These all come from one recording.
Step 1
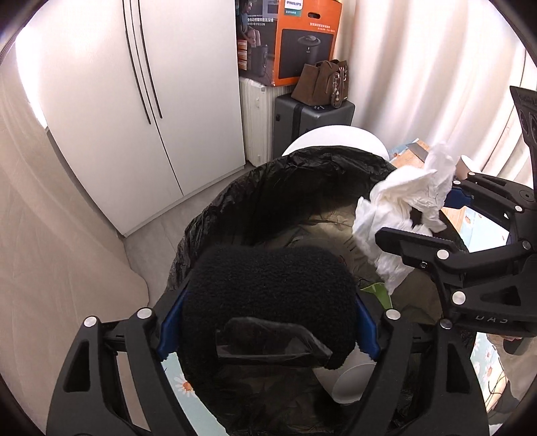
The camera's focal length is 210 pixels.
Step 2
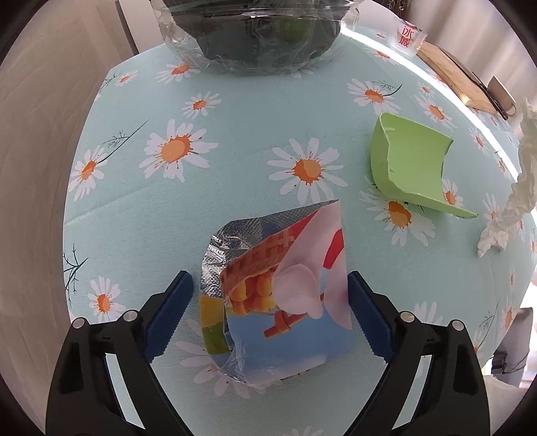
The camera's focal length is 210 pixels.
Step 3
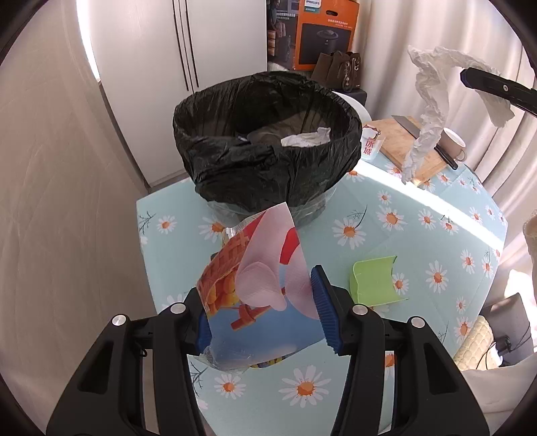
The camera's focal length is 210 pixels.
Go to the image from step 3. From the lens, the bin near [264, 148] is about 156mm away.
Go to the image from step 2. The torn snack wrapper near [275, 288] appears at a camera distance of 86mm.
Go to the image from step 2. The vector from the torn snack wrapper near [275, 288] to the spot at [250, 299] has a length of 12mm.
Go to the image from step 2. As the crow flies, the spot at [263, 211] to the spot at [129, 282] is 105mm.
